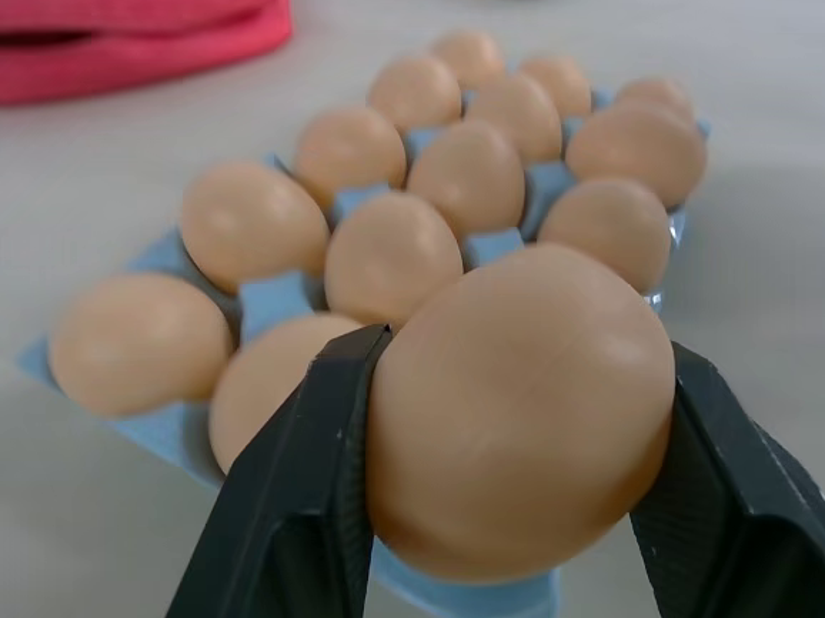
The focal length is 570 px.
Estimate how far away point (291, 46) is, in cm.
34.1
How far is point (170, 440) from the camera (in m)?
0.122
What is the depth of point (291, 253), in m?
0.162
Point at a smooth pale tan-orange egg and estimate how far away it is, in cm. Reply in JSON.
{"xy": [521, 403], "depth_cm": 6.8}
